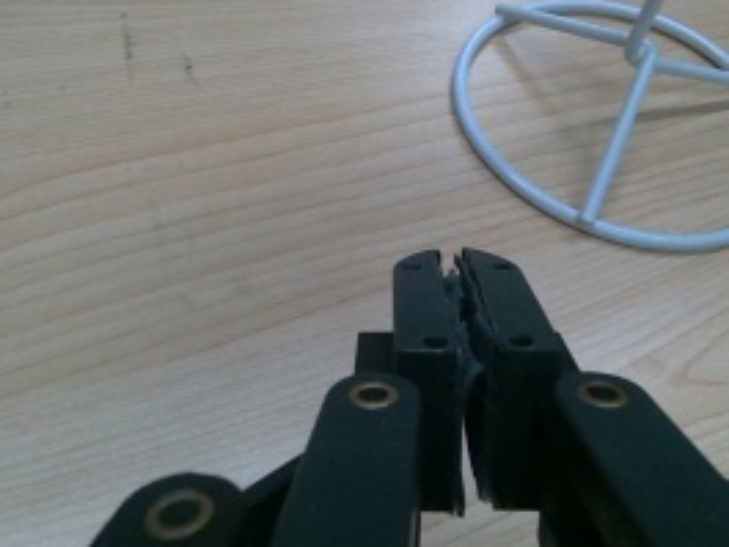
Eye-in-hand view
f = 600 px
Q1. Could you estimate how far the surface at (4, 350) is from the camera in inches?
A1. 6.5

Q2. What's the straight distance from the surface at (664, 289) over to the surface at (103, 6) in inches?
A2. 9.4

Q3. Any idea how far the surface at (4, 350) is from the surface at (270, 17) in inches?
A3. 6.4

Q4. So how far away from us is the surface at (108, 342) in this picture in inches?
A4. 6.6

Q5. What distance is the surface at (664, 289) from the camera at in inches?
A5. 7.5

